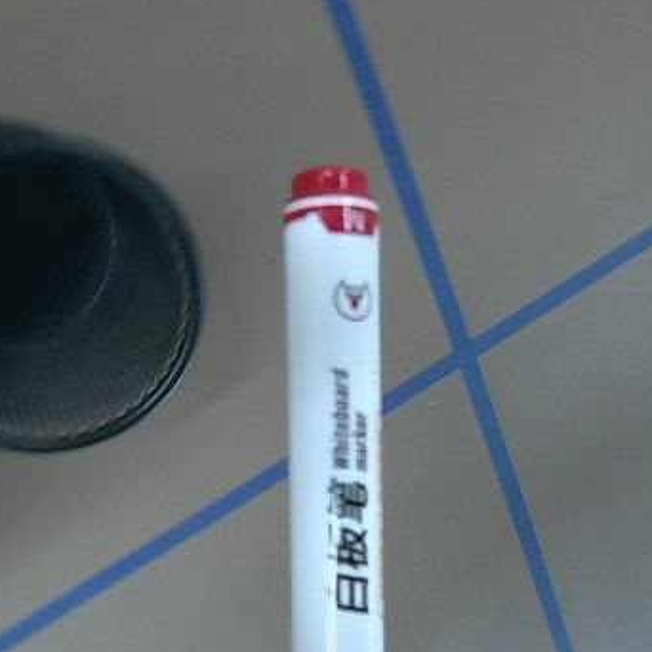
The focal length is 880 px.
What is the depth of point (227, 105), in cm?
34.6
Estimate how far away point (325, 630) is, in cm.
13.9
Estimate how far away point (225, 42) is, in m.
0.336
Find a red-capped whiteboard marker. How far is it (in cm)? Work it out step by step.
Pixel: (328, 214)
Endpoints: (293, 536), (380, 535)
Size in the image = √((380 - 293)² + (536 - 535)²) = 87 px
Real size ≈ 1.4 cm
Depth = focal length · real size / size in the image = 880 · 1.4 / 87 = 14.2 cm
